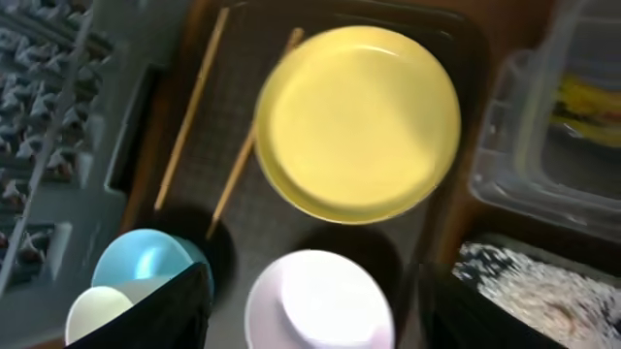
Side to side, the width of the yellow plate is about seven inches.
